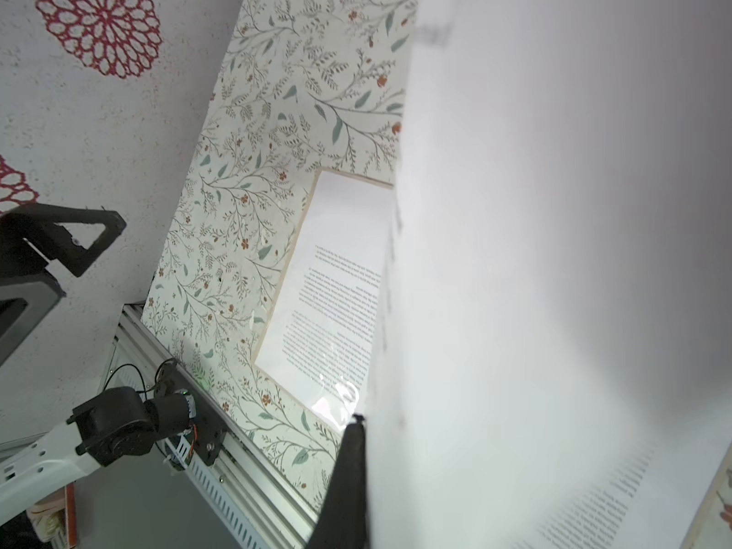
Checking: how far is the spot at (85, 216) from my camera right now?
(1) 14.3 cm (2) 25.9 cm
(2)
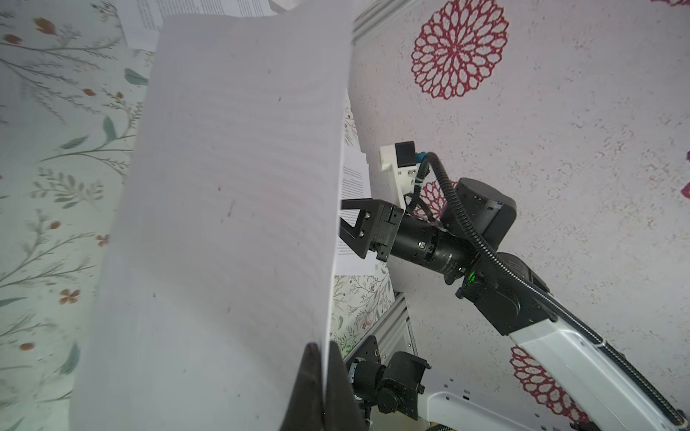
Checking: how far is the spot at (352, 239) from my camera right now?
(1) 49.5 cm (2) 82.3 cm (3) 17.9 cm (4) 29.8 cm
(4)
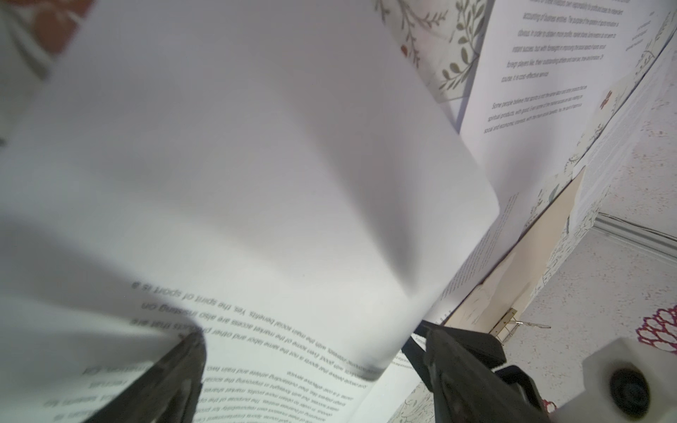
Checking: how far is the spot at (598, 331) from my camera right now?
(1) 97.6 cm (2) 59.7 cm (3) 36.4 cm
(2)
